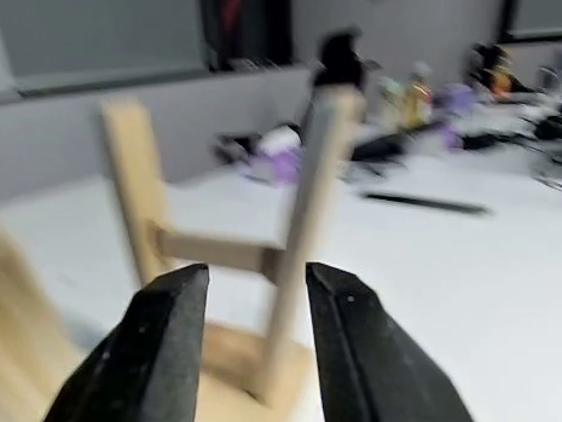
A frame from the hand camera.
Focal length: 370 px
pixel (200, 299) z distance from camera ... 9cm.
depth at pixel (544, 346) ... 31cm.
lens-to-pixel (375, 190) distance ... 72cm.
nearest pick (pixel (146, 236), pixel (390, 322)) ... Pixel (390, 322).
